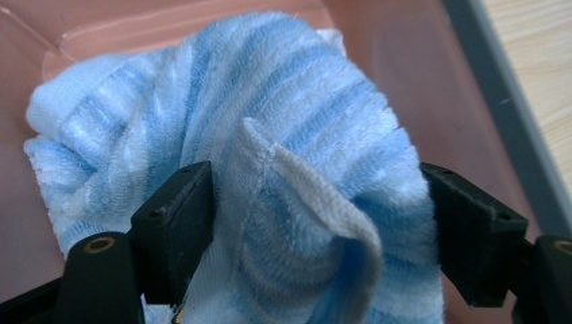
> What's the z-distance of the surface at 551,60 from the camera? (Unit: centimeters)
21.6
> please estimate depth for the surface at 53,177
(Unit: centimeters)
10.9
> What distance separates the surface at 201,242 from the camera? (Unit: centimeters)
8.5
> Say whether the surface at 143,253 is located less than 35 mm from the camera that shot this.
no
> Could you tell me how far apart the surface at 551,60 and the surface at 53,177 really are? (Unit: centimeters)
31.5
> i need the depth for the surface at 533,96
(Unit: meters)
0.209
